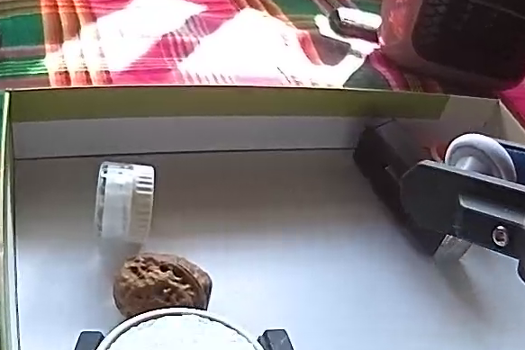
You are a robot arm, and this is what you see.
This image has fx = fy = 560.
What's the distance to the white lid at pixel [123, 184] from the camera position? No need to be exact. Estimated at 7 inches.
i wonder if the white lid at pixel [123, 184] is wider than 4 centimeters No
